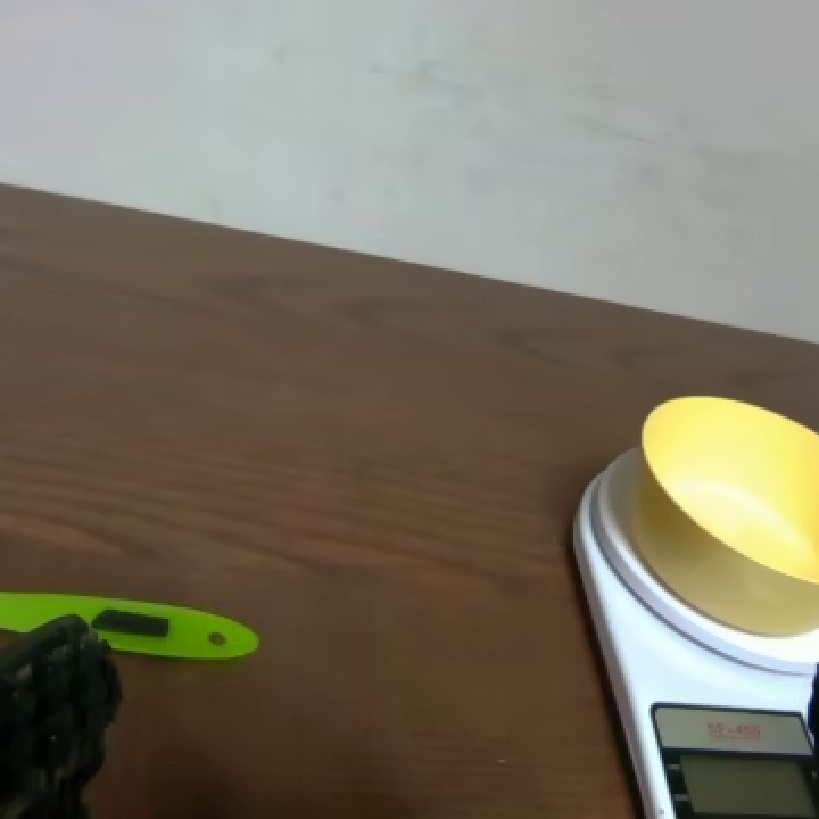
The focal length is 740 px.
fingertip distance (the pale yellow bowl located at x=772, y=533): 294 mm
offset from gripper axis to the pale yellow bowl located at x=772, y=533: right 143 mm and down 135 mm
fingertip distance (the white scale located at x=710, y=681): 230 mm
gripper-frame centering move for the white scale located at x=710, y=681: right 95 mm and down 153 mm
